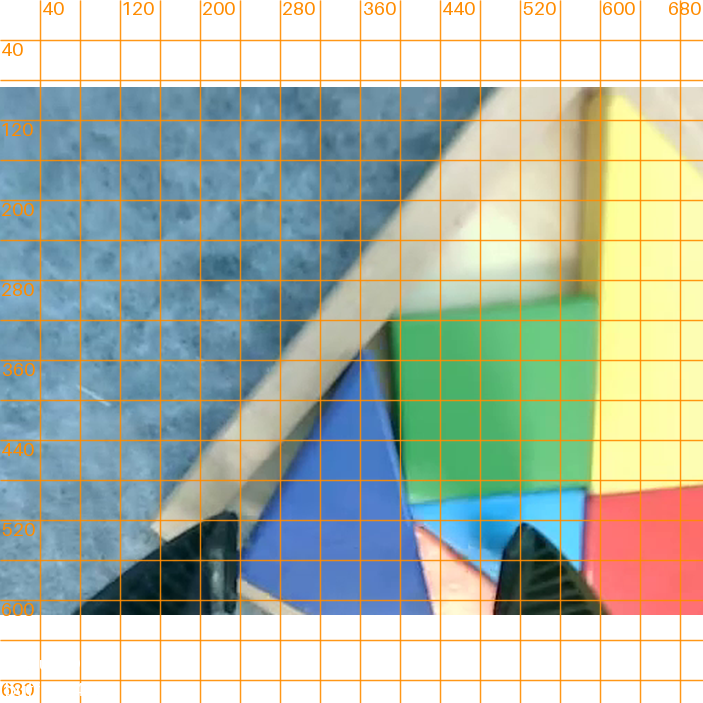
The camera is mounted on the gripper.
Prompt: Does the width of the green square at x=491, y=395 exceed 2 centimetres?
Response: Yep

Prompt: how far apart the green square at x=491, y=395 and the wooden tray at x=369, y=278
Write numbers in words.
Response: Three centimetres

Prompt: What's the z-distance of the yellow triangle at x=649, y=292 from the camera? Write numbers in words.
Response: Eleven centimetres

